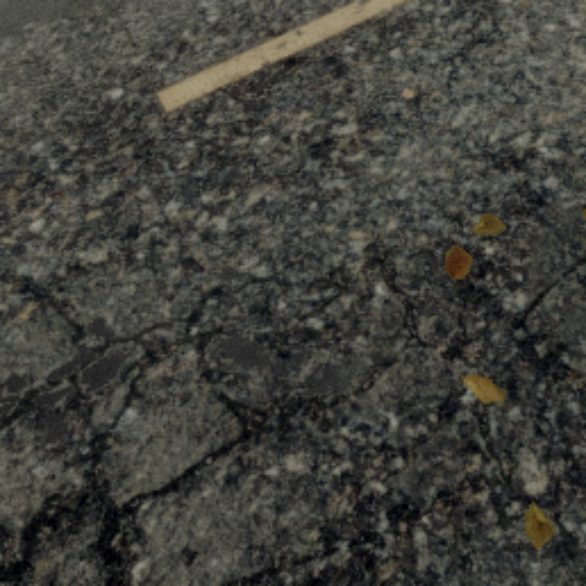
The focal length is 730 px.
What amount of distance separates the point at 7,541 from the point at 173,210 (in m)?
1.43

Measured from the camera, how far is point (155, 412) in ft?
9.77

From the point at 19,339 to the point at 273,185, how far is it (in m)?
1.27

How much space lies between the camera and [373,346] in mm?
2941

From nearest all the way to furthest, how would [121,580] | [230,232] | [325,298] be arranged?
[121,580]
[325,298]
[230,232]

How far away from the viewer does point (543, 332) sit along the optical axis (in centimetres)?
285

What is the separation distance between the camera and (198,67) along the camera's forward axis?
3.87m

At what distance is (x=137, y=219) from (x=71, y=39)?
1.53 metres

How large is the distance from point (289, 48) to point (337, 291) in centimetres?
152

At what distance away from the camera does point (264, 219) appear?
3.30m

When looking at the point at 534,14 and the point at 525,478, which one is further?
the point at 534,14

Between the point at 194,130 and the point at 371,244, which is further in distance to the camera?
the point at 194,130

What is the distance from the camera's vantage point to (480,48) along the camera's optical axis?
356cm

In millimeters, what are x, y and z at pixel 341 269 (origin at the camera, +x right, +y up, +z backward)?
(211, 124, -3113)

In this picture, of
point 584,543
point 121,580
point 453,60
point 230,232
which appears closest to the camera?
point 584,543

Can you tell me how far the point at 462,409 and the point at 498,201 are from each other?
92cm

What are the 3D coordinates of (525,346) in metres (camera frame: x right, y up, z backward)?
(0.89, -0.18, -2.84)

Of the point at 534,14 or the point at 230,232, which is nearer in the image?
the point at 230,232

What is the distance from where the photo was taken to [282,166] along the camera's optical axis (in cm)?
343

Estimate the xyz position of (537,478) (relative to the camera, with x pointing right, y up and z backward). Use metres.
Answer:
(0.83, -0.59, -2.64)

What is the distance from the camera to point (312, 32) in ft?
12.6

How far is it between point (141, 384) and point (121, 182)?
106 centimetres

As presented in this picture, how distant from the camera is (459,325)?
9.57 ft
